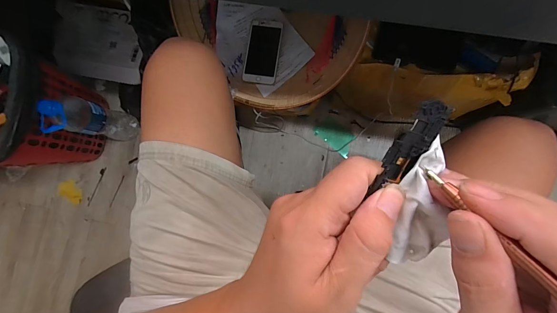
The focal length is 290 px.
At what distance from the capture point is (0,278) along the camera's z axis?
89.7 centimetres

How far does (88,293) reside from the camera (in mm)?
482

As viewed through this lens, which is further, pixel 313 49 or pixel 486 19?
pixel 313 49

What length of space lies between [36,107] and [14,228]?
1.772 feet

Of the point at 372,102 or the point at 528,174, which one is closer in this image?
the point at 528,174

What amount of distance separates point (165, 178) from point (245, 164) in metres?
0.531

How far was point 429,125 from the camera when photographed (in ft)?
0.485

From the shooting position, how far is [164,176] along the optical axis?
36.0 centimetres

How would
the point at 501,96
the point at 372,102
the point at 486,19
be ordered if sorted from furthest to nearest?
the point at 372,102, the point at 501,96, the point at 486,19

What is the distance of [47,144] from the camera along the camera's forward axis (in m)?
0.688

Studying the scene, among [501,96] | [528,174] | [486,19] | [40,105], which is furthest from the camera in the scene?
[40,105]

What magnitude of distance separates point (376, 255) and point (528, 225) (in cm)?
6.2

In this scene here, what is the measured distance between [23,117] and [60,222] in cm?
46.1

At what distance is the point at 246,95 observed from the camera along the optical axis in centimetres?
66.2

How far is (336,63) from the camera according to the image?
1.901 ft

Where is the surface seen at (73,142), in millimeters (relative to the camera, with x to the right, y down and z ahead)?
(-550, -38, 775)

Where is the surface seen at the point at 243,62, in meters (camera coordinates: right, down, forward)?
(-0.079, -0.217, 0.663)

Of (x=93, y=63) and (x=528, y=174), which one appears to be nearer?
(x=528, y=174)

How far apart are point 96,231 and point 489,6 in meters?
1.101

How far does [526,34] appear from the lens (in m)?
0.398

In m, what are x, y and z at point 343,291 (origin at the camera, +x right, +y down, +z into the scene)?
(0.033, 0.070, 0.149)

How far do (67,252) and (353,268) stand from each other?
3.456 feet

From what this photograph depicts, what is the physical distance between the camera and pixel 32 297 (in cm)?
89.6
